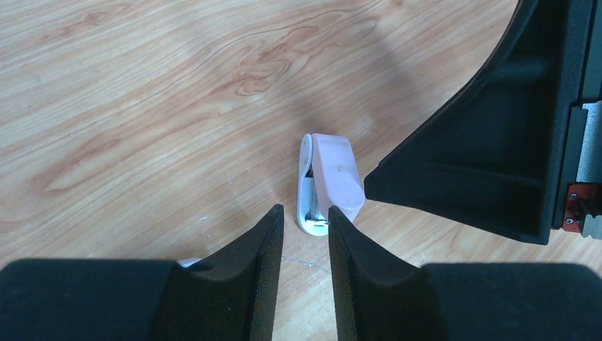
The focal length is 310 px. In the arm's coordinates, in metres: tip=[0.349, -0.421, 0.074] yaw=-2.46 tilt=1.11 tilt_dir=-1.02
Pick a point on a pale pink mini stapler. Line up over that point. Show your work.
Pale pink mini stapler: at (331, 188)
Spot straight below the gripper: (282, 219)
Error right in the image ≈ 0.016 m
Error up in the image ≈ 0.013 m
Image right, in the arm's axes = (cos(yaw), sin(yaw)) = (cos(-2.46), sin(-2.46)) = (-0.777, -0.630)
Image up, in the arm's axes = (-sin(yaw), cos(yaw)) = (0.630, -0.777)
Move = error right × image right + error up × image up = 0.016 × (-0.777, -0.630) + 0.013 × (0.630, -0.777) = (-0.004, -0.020) m
New position = tip + move = (0.349, -0.421) + (-0.004, -0.020) = (0.345, -0.441) m
Length of the move = √((-0.004)² + (-0.020)²) = 0.02040 m
Already lined up (within 0.02 m)? 0.02040 ≥ 0.02, so no
